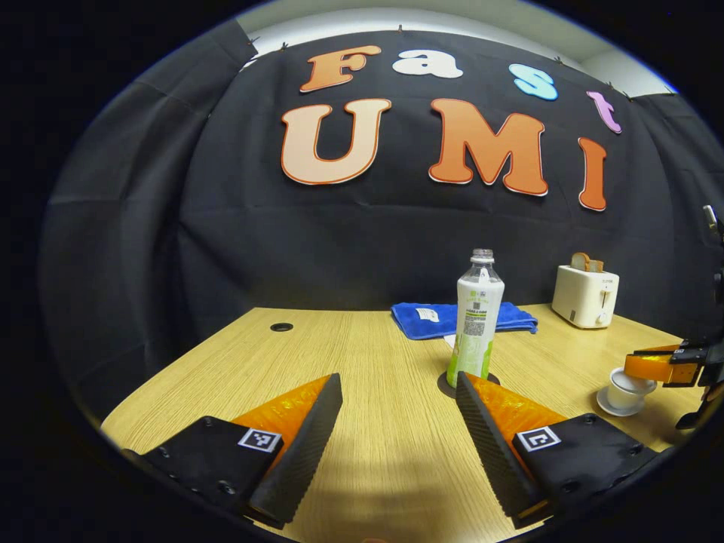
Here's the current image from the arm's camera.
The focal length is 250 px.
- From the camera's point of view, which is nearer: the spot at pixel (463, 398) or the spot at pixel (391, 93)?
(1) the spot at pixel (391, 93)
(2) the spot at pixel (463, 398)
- 2
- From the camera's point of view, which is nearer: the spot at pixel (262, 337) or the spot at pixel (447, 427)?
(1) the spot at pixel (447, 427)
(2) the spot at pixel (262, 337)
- 1
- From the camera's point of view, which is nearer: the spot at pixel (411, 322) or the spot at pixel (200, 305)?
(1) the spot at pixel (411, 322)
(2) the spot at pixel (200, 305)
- 1
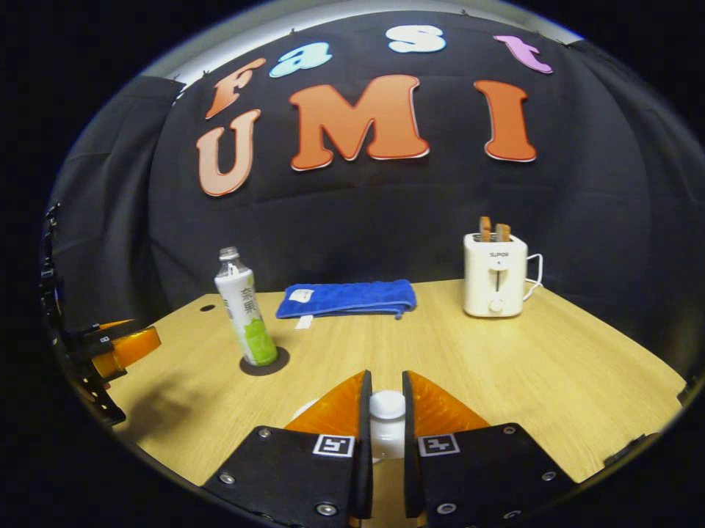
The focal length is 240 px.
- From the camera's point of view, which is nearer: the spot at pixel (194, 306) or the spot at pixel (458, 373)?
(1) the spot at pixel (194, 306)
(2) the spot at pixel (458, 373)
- 2
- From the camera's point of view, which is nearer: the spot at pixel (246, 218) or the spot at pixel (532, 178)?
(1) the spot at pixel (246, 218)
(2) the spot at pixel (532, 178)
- 2
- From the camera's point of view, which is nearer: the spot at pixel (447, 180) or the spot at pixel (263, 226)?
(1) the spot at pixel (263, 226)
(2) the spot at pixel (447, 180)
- 2
